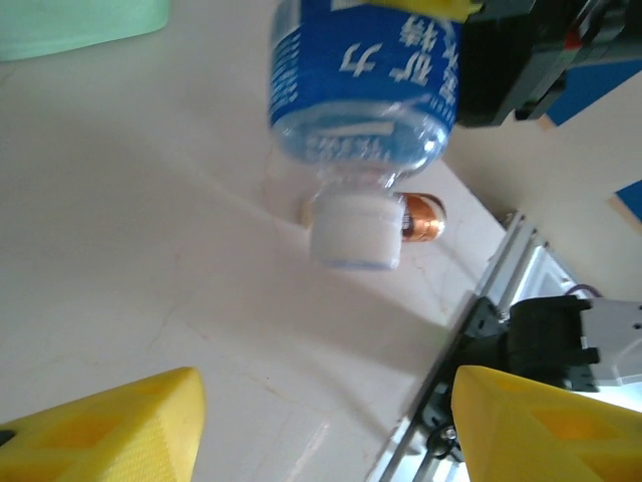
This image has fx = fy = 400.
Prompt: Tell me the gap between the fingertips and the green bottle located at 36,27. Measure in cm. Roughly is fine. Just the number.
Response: 41

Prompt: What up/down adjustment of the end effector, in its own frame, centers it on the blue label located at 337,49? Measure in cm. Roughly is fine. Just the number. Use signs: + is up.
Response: 7

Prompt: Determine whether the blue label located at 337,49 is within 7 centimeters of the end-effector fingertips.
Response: No.

